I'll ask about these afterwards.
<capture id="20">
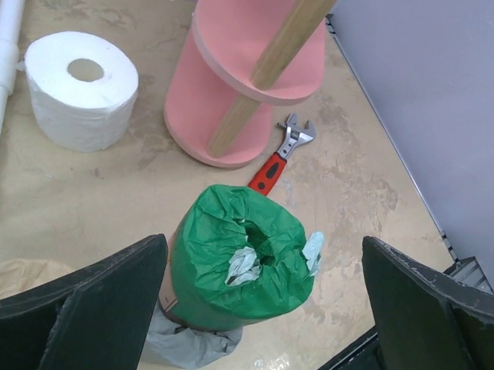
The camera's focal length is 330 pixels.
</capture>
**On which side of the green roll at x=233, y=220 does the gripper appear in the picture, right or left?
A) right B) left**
A

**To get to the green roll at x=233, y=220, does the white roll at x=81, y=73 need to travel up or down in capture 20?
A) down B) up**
A

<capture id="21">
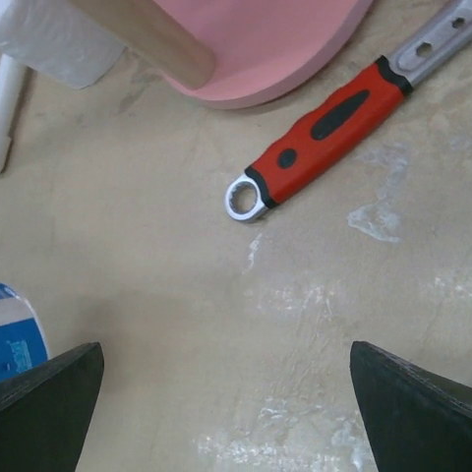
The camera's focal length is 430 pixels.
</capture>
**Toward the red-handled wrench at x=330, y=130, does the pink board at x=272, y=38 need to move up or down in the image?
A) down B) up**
A

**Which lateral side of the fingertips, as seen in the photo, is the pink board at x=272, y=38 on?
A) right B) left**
A

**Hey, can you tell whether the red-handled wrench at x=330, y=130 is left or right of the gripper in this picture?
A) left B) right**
B

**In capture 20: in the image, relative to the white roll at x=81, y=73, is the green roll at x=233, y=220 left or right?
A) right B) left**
A

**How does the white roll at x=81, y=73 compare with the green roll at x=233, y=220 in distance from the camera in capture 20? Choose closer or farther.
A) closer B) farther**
B

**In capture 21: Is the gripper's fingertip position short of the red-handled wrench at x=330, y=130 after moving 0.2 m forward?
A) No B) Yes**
A

